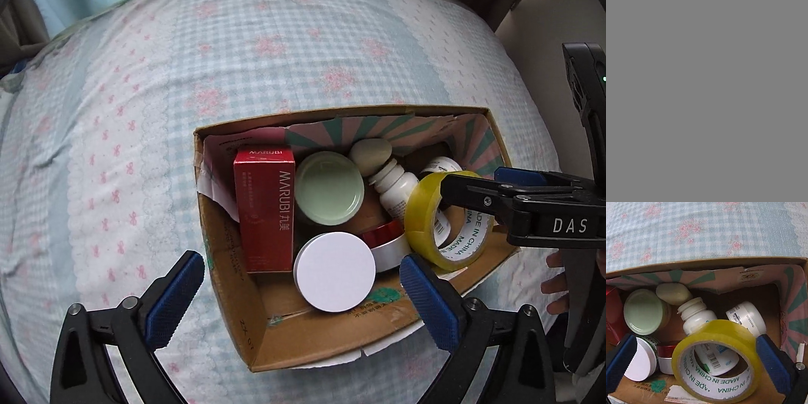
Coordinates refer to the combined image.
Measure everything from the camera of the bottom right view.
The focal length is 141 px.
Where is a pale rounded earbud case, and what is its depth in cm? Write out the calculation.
Pixel: (673, 293)
Opposite edges: (656, 290), (692, 297)
Size in the image = √((692 - 656)² + (297 - 290)²) = 37 px
Real size ≈ 5.1 cm
Depth = focal length · real size / size in the image = 141 · 5.1 / 37 = 19.4 cm
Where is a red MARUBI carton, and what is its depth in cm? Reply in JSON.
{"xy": [608, 315], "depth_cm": 17.6}
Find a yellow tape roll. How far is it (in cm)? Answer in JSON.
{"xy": [716, 359], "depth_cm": 16.1}
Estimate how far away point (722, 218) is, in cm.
22.4
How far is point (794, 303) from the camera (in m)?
0.133
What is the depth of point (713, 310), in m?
0.210
